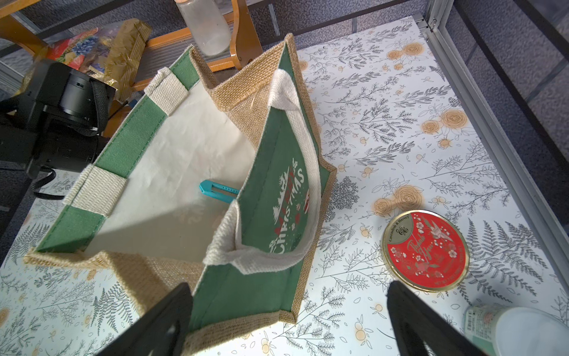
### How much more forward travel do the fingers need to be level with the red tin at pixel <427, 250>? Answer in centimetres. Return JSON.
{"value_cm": 13.9}

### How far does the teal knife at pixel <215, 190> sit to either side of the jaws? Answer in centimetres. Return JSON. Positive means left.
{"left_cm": 11.8}

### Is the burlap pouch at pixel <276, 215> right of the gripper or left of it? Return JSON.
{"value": "left"}

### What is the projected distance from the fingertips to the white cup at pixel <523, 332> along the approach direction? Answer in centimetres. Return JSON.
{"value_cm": 5.1}

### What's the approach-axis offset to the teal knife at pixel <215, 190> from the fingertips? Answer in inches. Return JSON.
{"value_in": 8.5}

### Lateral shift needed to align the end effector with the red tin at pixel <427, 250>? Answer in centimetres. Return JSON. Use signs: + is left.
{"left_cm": -18.6}

